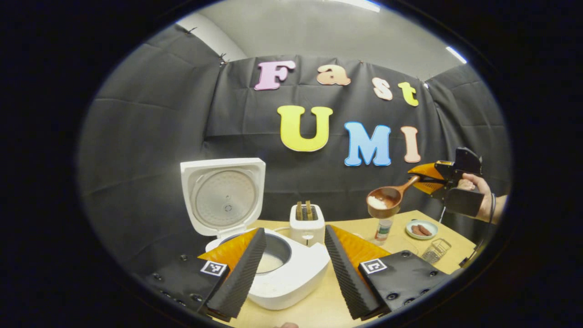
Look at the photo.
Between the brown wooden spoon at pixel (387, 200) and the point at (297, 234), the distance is 35.6 centimetres.
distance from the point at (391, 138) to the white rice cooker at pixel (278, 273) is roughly 112.3 centimetres
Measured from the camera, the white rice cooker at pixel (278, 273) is 24.8 centimetres away.
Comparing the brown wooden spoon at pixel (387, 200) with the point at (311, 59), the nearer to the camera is the brown wooden spoon at pixel (387, 200).
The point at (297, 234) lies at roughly 49.8 centimetres from the camera.
